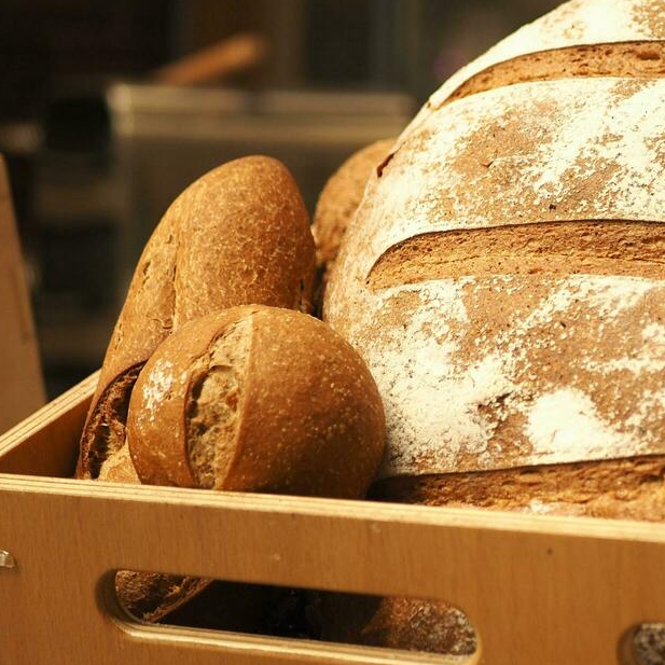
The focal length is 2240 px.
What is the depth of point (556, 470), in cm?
75.1
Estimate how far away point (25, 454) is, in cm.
77.5
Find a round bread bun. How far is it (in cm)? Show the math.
Location: (257, 407)
Opposite edges: (133, 401), (383, 417)
Size in the image = √((383 − 133)² + (417 − 401)²) = 251 px
Actual size ≈ 8.3 cm
Distance from the camera = focal length × actual size ÷ size in the image = 2240 × 8.3 ÷ 251 = 74.1 cm
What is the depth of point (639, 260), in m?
0.78
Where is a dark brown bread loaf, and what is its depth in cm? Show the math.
Location: (201, 277)
Opposite edges: (77, 473), (289, 172)
Size in the image = √((289 − 77)² + (473 − 172)²) = 368 px
Actual size ≈ 13.8 cm
Distance from the camera = focal length × actual size ÷ size in the image = 2240 × 13.8 ÷ 368 = 84.0 cm
